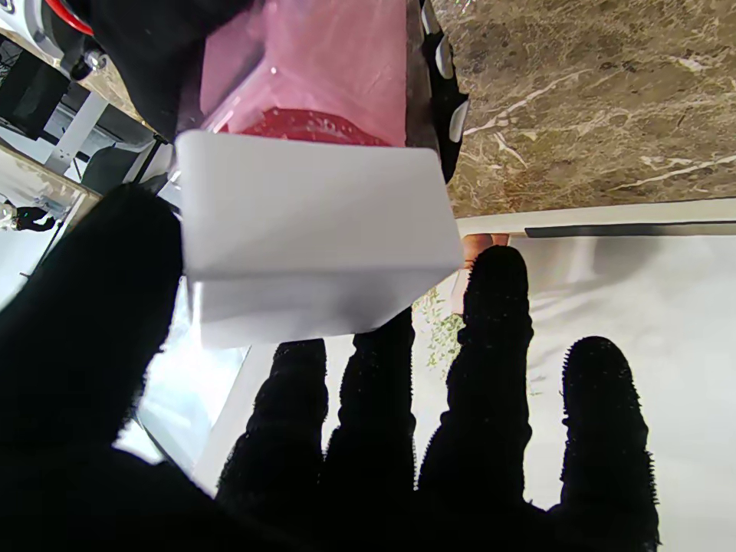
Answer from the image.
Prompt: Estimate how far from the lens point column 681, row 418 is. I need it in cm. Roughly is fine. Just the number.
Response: 50

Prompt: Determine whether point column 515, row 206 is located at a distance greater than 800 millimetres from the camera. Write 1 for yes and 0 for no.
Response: 0

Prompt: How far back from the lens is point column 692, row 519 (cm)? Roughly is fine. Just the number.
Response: 46

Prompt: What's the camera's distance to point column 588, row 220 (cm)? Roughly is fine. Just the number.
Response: 62

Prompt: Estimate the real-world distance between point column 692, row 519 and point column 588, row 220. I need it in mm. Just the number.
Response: 376

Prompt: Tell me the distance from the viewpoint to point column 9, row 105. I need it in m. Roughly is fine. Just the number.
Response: 2.10

